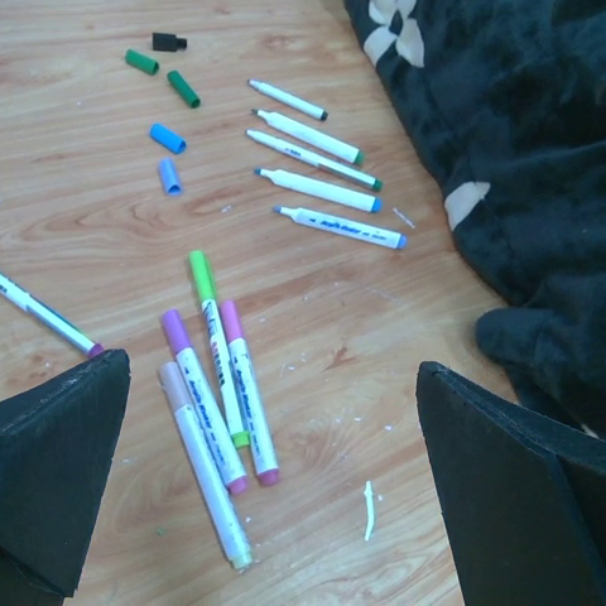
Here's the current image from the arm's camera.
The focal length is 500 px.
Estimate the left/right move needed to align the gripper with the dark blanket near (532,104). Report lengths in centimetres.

Measured sideways from the fingers, the position of the dark blanket near (532,104) is 18.6 cm right.

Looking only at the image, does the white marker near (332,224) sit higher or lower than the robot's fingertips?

The white marker near (332,224) is higher in the image.

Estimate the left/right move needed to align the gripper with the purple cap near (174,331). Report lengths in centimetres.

Measured sideways from the fingers, the position of the purple cap near (174,331) is 6.5 cm left.

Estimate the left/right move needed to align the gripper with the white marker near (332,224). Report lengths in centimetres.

Measured sideways from the fingers, the position of the white marker near (332,224) is 4.3 cm right.

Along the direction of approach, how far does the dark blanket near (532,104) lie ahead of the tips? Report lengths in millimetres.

For the fingertips to be even with the dark blanket near (532,104), the arm must advance 270 mm.

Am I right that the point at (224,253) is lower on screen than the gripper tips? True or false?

False.

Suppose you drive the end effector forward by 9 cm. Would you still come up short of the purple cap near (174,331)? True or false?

True.

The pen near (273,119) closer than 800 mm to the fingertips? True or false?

True.

